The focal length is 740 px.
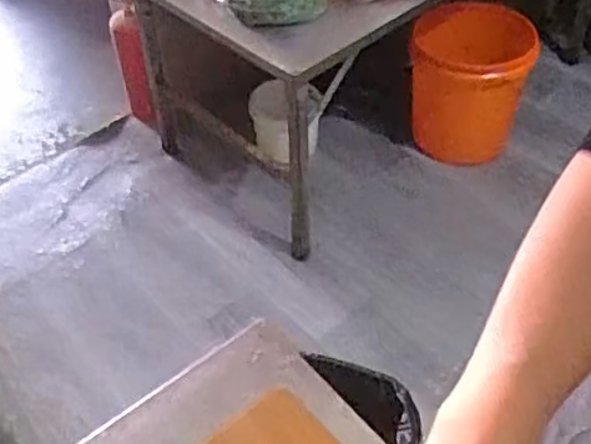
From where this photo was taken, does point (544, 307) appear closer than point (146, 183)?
Yes

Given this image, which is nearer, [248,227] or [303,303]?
[303,303]

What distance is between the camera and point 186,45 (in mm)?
1460

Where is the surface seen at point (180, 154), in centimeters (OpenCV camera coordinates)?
(-27.7, -16.4, 174.4)

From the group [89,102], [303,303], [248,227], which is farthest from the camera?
[89,102]

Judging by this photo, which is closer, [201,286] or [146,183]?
[201,286]

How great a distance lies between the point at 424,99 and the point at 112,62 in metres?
0.854

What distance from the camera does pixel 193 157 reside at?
1725 mm

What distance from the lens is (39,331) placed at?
4.862ft

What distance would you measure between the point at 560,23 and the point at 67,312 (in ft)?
4.291

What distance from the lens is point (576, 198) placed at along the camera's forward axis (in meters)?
0.383

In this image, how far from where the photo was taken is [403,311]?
1.529 meters

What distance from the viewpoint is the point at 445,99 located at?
158.3 centimetres

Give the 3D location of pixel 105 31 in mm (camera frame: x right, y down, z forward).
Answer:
(-536, -537, 2005)

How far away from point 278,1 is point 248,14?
0.189ft

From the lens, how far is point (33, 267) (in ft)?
5.245

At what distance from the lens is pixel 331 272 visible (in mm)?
1535

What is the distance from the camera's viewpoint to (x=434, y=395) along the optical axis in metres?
1.511

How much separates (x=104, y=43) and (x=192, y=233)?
2.244ft

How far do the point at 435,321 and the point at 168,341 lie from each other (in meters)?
0.541

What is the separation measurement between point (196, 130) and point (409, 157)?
1.666ft

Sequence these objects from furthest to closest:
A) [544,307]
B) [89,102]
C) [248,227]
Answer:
1. [89,102]
2. [248,227]
3. [544,307]

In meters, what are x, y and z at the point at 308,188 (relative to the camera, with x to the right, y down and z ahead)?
(0.027, -0.075, 1.625)
